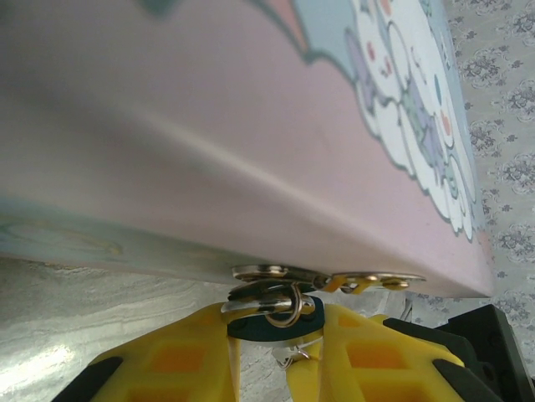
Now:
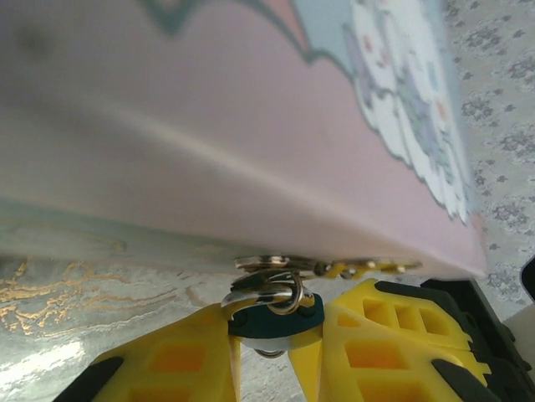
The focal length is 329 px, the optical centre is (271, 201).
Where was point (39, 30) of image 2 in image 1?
out of view
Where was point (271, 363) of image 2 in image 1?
hidden
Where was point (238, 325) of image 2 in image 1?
on the gripper
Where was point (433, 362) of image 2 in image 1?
on the gripper
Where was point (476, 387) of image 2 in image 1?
on the gripper
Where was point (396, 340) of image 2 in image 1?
on the gripper
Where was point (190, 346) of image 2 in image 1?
on the gripper
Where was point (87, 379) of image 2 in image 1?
on the gripper
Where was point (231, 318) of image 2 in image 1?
on the gripper
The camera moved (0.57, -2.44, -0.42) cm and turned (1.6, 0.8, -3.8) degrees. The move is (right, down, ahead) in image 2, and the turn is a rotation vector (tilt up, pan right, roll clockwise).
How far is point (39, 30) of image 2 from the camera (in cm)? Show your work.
In image 1: out of view, so can't triangulate
Estimated depth ≈ 3.1 cm
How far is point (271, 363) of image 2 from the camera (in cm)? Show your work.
In image 1: hidden, so can't triangulate
Estimated depth ≈ 23.6 cm
